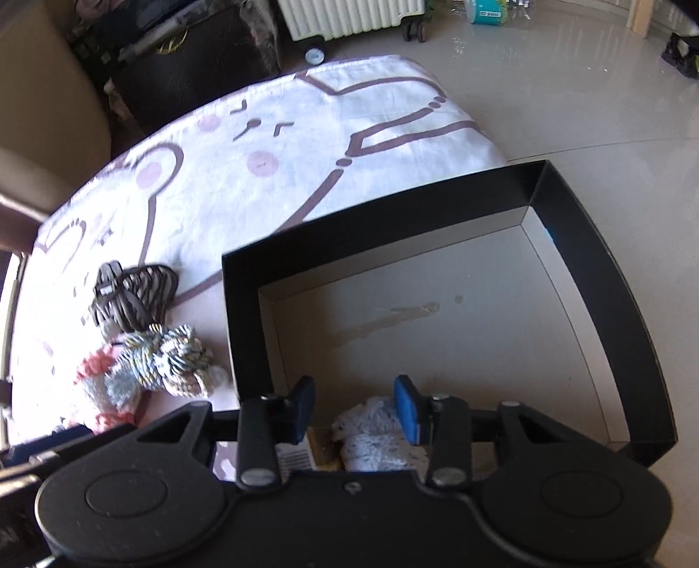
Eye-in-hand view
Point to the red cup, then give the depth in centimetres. This photo doesn't show any red cup.
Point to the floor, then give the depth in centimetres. (568, 88), 49.8 centimetres
